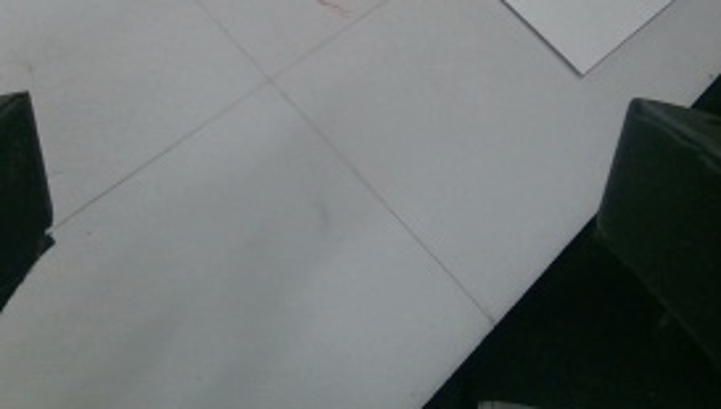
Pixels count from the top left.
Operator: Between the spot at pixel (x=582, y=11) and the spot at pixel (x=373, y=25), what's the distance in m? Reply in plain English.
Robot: Straight line: 0.092 metres.
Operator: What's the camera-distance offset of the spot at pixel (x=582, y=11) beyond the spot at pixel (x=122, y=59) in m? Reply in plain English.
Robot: About 0.065 metres.
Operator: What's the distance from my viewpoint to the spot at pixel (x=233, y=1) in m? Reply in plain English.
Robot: The camera is 0.200 metres from the spot at pixel (x=233, y=1).
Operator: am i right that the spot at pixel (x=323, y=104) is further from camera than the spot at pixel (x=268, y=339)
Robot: Yes.
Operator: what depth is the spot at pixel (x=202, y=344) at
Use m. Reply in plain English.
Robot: The camera is 0.159 metres from the spot at pixel (x=202, y=344).
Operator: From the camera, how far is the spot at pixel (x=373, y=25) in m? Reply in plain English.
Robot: 0.214 metres from the camera.
